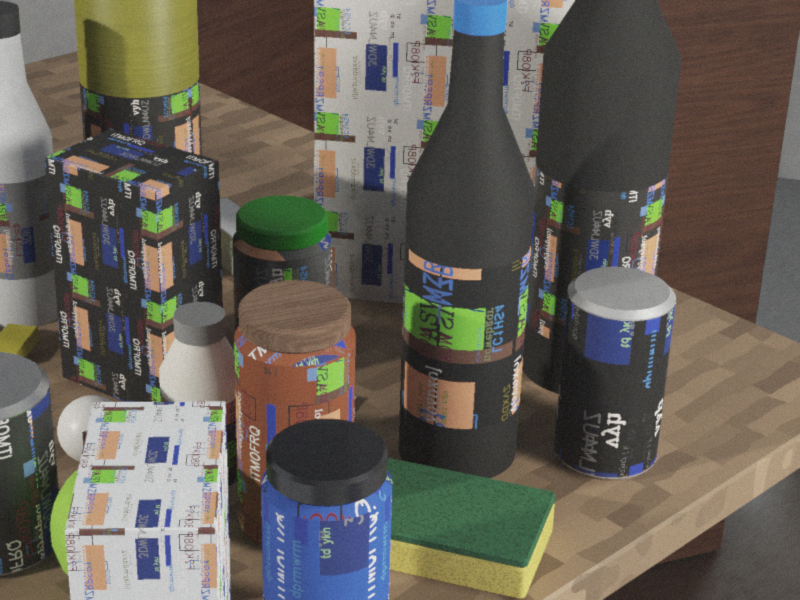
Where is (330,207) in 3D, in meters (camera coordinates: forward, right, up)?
(1.179, -0.051, 0.068)

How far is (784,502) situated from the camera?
236.5 centimetres

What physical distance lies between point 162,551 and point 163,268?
0.35m

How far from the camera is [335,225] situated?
1.19 meters

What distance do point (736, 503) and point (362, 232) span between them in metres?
0.34

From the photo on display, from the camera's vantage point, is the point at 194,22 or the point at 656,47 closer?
the point at 656,47

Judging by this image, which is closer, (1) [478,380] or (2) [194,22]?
(1) [478,380]

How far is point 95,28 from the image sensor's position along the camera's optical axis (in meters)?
1.13

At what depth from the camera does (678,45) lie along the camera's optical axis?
1.84 metres

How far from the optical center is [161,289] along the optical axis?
1.01 metres

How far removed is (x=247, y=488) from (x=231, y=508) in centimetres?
5.7

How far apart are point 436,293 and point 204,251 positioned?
0.18 metres

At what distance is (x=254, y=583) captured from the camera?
0.91m

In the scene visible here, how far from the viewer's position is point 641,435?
0.99 meters

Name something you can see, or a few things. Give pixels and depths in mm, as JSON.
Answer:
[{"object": "jar", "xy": [326, 513], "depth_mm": 774}, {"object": "bottle", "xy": [467, 266], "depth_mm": 930}]

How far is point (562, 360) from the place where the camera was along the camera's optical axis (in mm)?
997

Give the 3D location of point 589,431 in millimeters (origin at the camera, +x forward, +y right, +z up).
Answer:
(990, 118, -82)

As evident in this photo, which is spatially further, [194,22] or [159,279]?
[194,22]
